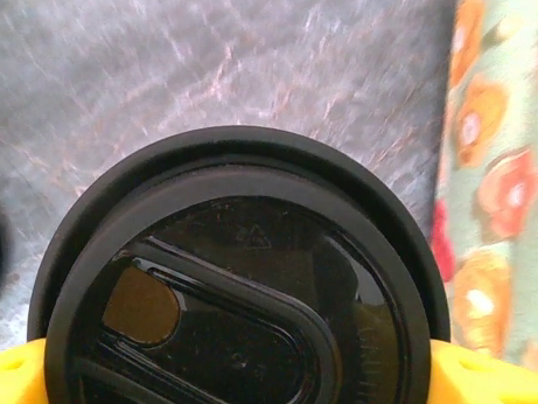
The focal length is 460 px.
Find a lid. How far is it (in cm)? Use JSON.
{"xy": [237, 329], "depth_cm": 8.5}
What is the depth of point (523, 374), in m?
0.08
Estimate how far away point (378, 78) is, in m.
0.24
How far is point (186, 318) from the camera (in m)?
0.09
